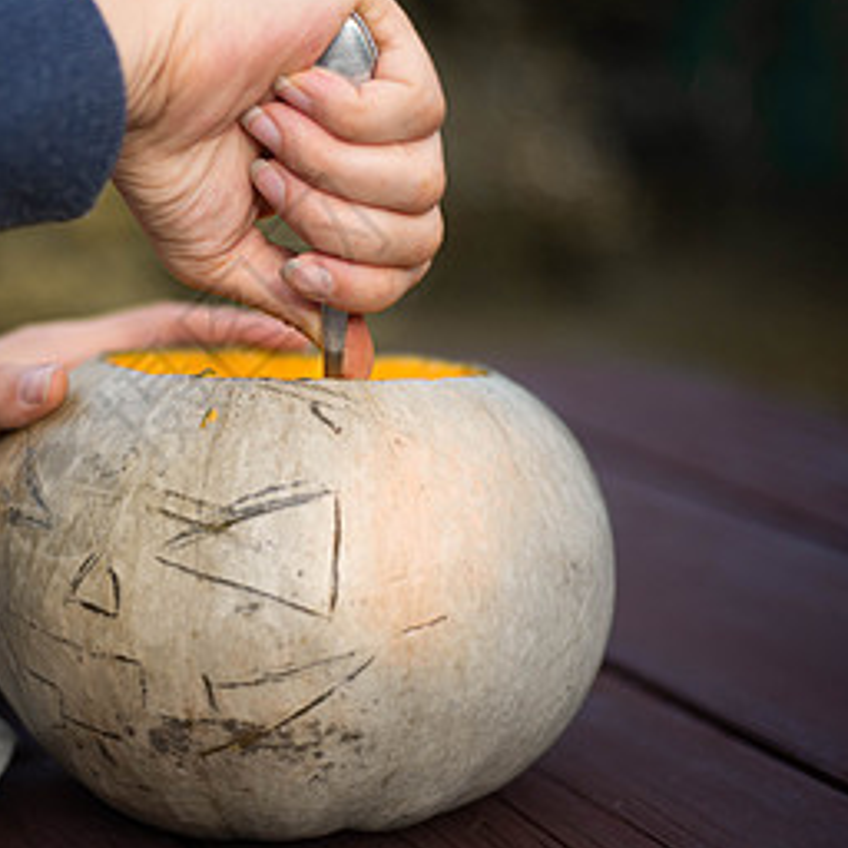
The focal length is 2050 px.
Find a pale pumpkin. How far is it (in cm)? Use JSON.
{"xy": [289, 584], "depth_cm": 63.8}
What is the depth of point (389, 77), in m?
0.696
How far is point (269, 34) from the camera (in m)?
0.688
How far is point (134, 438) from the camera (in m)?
0.673
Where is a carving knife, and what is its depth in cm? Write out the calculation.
Location: (356, 71)
Opposite edges: (332, 375), (352, 14)
Size in pixels = sqrt((352 - 332)^2 + (375 - 14)^2) = 362 px
Physical size: about 12.2 cm
Depth = focal length * physical size / size in pixels = 2050 * 12.2 / 362 = 69.1 cm
